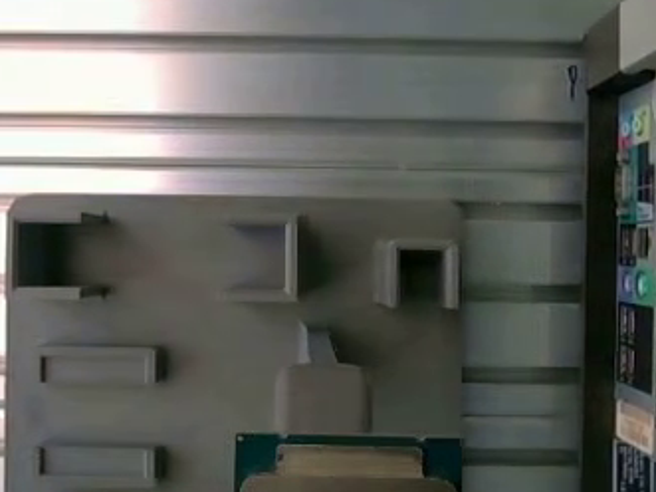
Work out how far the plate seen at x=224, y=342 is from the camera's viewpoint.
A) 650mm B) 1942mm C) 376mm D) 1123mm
C) 376mm
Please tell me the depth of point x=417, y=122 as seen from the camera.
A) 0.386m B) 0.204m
A) 0.386m
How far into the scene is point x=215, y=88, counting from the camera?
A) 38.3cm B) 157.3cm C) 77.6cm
A) 38.3cm
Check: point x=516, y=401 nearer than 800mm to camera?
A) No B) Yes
B) Yes
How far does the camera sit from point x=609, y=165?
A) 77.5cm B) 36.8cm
B) 36.8cm
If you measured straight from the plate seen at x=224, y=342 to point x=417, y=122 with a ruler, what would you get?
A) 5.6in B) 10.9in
A) 5.6in
